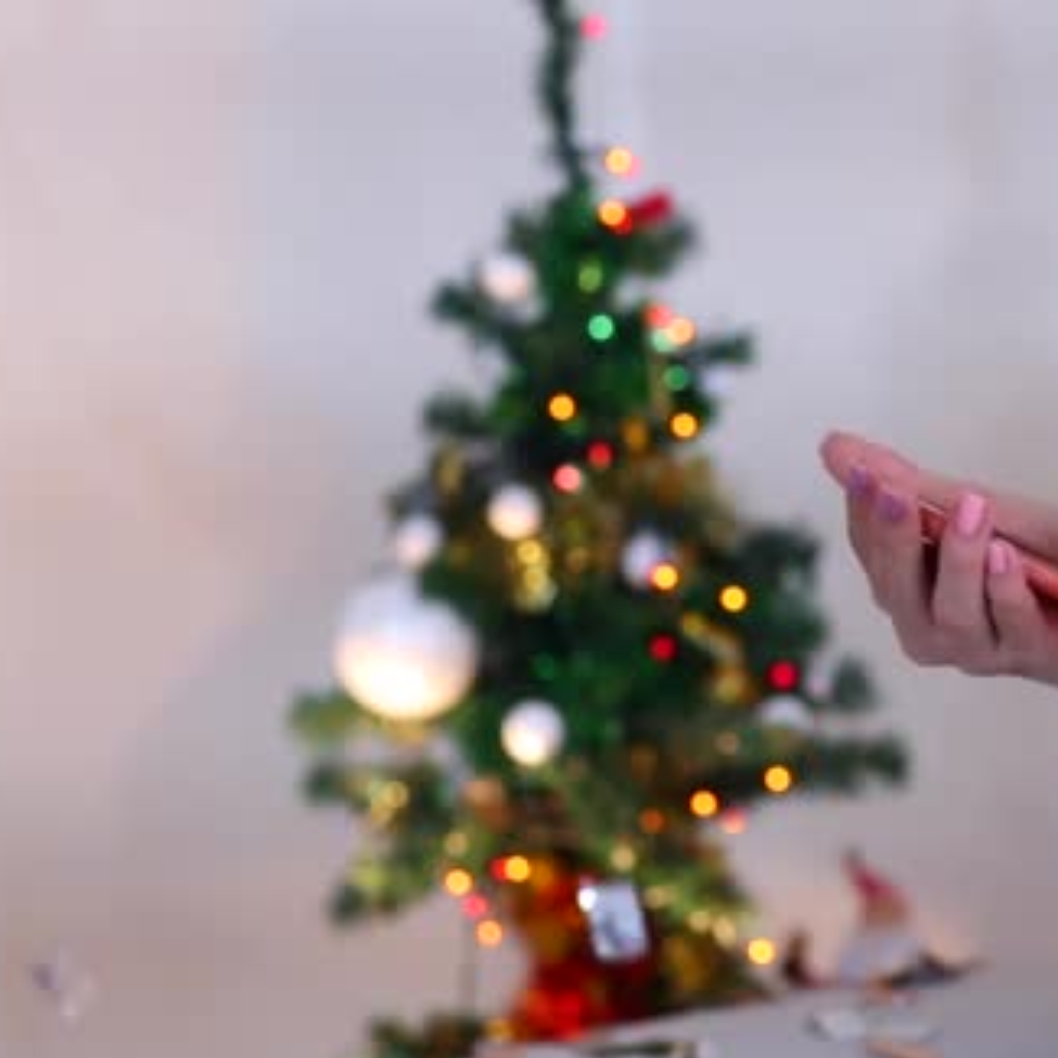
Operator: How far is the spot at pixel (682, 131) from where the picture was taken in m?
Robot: 2.56 m
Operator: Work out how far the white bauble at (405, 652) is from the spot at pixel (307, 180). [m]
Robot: 0.60 m
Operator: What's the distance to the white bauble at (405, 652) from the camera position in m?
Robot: 2.02 m
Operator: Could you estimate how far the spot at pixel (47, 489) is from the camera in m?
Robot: 2.49 m
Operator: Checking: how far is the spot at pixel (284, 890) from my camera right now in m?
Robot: 2.66 m
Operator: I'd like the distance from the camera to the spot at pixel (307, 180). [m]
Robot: 2.52 m
